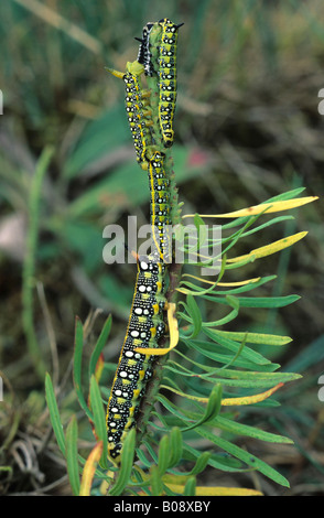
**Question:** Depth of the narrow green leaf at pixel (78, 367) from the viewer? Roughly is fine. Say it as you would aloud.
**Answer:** two hundred forty-eight millimetres

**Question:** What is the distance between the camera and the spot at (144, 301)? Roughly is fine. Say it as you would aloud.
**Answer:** two hundred thirty millimetres

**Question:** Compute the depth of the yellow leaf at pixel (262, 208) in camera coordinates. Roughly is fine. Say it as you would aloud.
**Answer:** two hundred seventeen millimetres

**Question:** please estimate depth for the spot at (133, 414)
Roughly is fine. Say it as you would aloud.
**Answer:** two hundred forty millimetres

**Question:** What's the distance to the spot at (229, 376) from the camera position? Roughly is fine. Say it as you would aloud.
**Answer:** two hundred thirty-five millimetres

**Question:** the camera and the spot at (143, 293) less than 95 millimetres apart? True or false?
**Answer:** false

